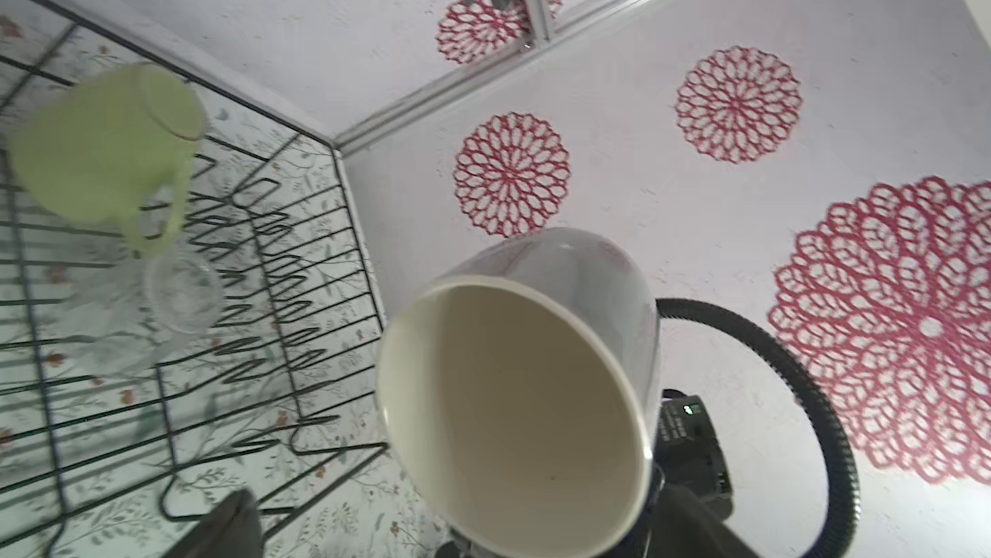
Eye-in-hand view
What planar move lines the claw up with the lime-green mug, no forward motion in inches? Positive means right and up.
-8.9, 0.6
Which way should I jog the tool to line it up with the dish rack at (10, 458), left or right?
left
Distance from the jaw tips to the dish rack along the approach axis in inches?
5.0
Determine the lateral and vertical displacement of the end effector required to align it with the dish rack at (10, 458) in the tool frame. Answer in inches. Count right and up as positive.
-10.7, -5.4
